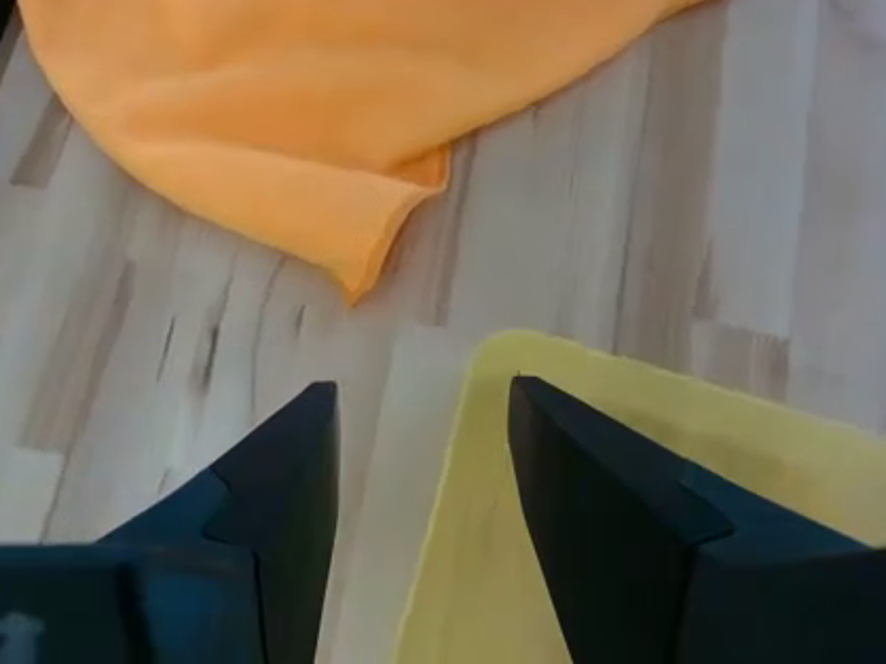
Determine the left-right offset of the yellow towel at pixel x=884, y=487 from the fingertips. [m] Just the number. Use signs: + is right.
0.216
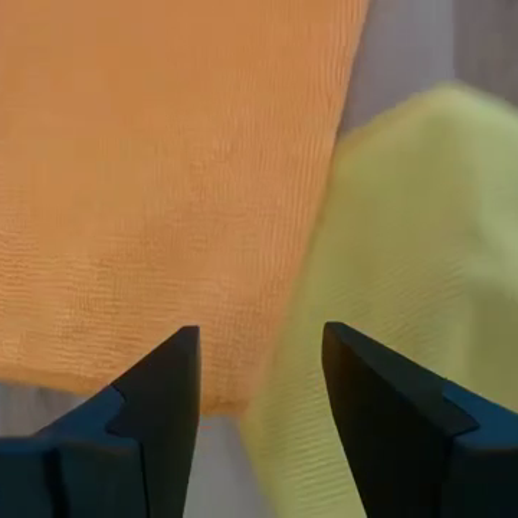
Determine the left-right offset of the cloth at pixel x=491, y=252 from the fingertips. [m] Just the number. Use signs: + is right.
0.060
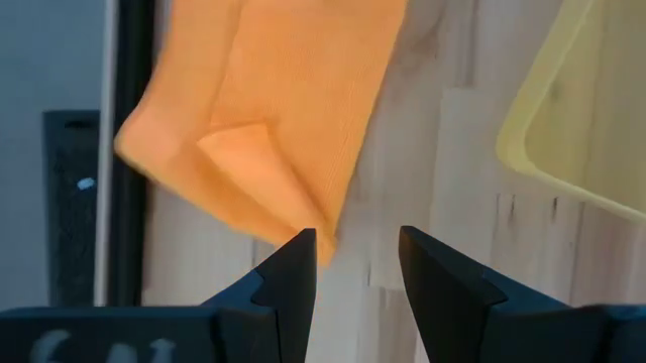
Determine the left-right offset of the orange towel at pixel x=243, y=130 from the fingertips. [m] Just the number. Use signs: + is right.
-0.070
